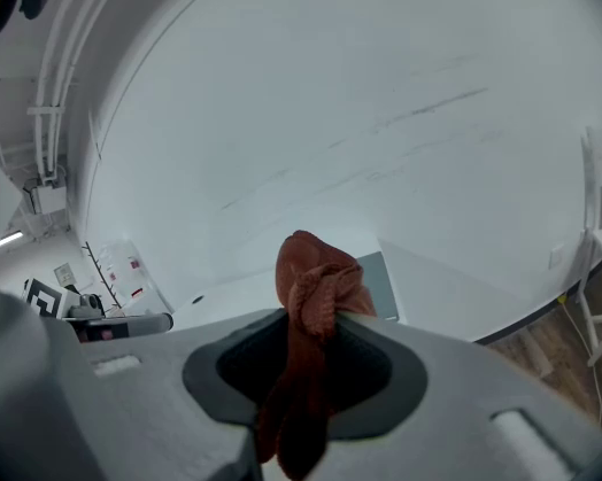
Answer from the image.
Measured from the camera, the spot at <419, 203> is 45 centimeters away.
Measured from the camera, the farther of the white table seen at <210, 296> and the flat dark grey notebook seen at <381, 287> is the white table.
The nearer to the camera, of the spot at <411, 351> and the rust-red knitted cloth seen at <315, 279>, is the spot at <411, 351>.
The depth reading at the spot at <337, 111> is 43 centimeters.
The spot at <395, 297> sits 27 centimeters from the camera.
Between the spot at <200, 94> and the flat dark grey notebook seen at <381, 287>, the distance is 92 centimeters.
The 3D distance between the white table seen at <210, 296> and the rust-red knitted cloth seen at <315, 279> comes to 78 centimeters.
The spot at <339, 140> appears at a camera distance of 46 centimeters.
